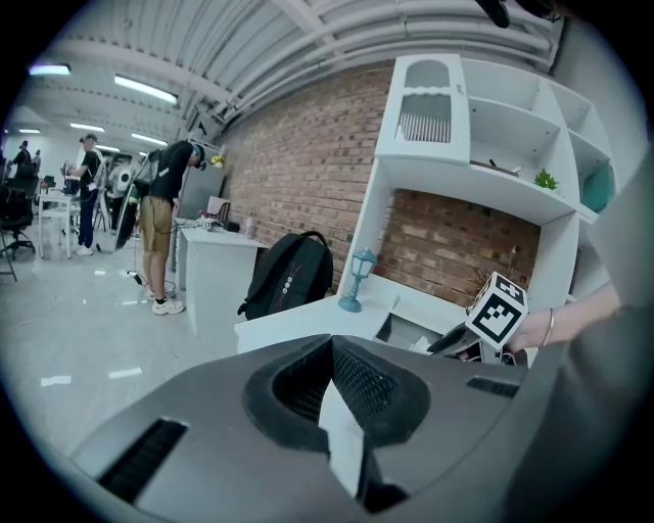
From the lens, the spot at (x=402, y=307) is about 0.35 m away.
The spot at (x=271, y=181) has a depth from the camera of 1.22 m.
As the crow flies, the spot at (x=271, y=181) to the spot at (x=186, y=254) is 0.92 m.
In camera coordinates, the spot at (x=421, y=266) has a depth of 0.65 m.
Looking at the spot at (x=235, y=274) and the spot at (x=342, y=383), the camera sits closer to the spot at (x=342, y=383).
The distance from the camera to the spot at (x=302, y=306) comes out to 0.39 m.
